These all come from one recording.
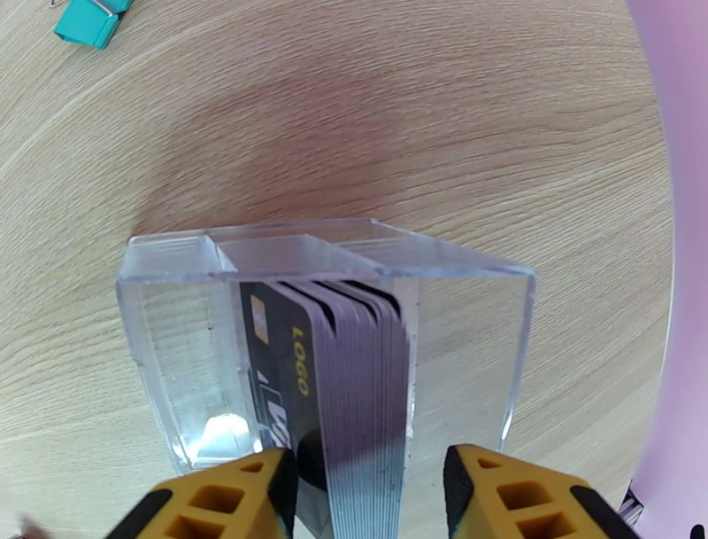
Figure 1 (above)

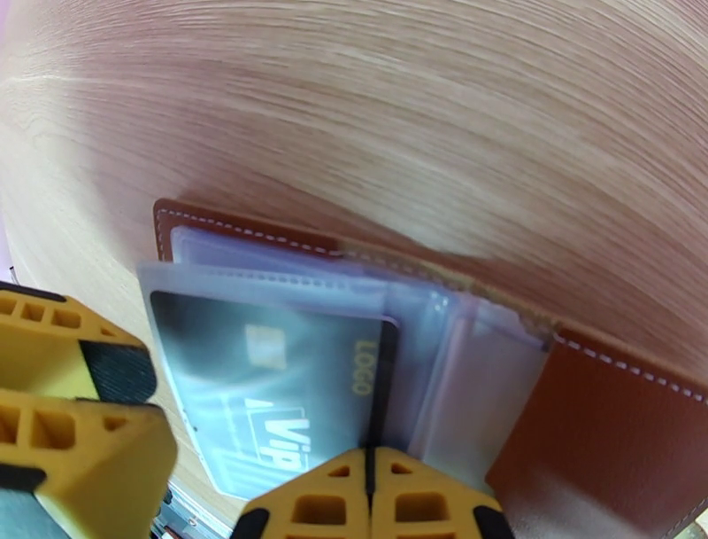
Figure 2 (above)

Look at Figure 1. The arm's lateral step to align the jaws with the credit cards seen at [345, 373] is 6 millimetres left.
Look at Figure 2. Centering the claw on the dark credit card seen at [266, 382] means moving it 25 millimetres left and 28 millimetres up.
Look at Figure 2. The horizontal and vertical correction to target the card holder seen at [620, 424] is 49 millimetres right and 32 millimetres up.
